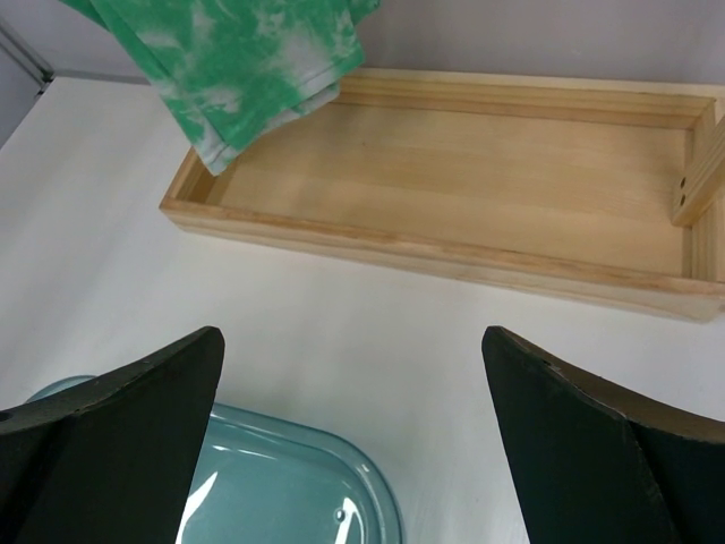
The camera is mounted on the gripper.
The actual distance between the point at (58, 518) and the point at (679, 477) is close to 9.2 centimetres.
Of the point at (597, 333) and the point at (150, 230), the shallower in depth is the point at (597, 333).
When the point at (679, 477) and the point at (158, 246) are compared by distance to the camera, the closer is the point at (679, 477).
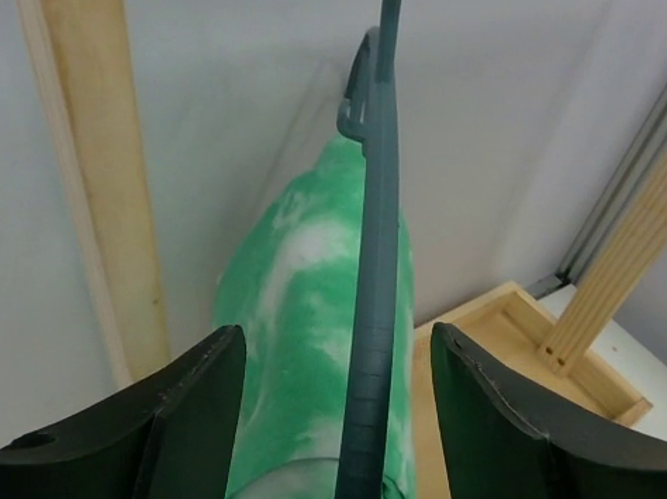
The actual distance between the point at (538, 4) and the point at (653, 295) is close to 52.8 centimetres.
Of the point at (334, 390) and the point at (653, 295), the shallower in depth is the point at (334, 390).
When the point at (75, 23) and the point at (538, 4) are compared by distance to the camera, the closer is the point at (75, 23).
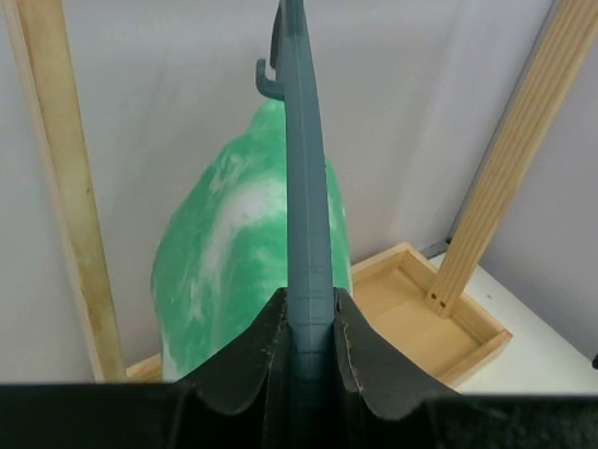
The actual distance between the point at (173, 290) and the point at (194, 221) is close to 3.6 centimetres.
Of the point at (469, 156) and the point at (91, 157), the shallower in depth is the point at (91, 157).
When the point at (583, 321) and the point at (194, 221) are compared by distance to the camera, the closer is the point at (194, 221).
